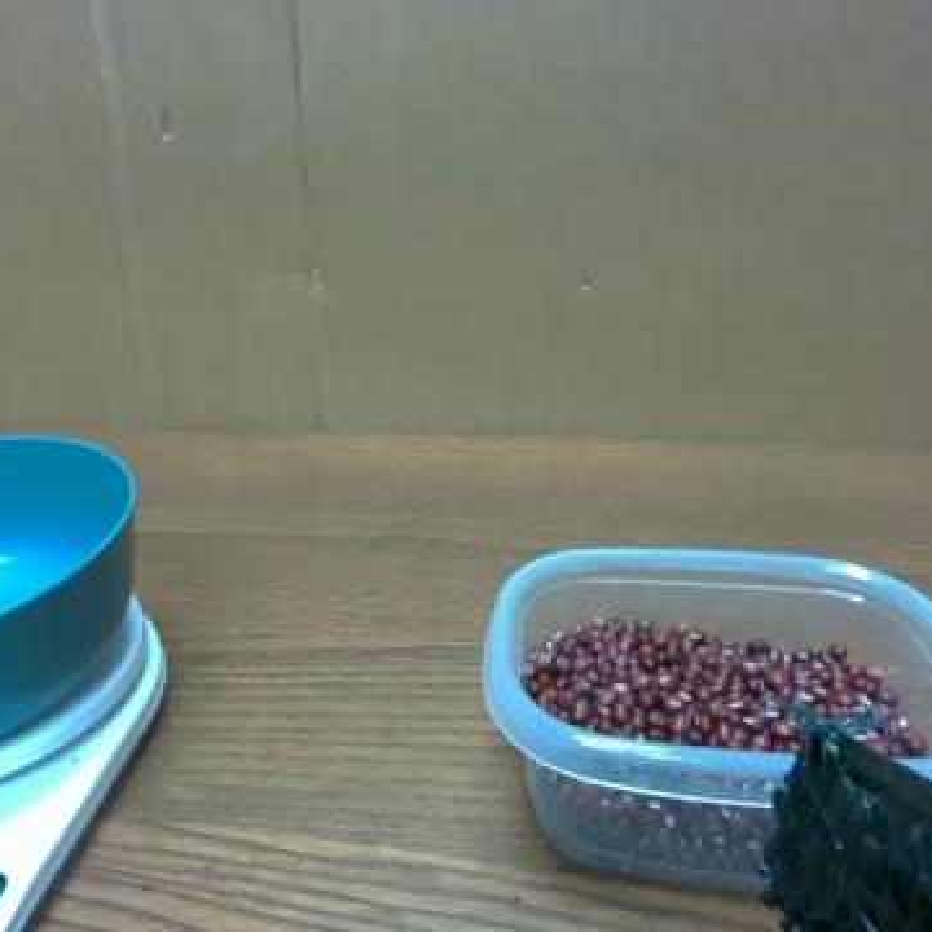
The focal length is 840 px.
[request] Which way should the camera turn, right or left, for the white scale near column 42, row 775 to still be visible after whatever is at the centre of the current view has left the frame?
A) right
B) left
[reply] B) left
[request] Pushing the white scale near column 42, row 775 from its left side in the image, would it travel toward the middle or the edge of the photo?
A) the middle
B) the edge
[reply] A) the middle
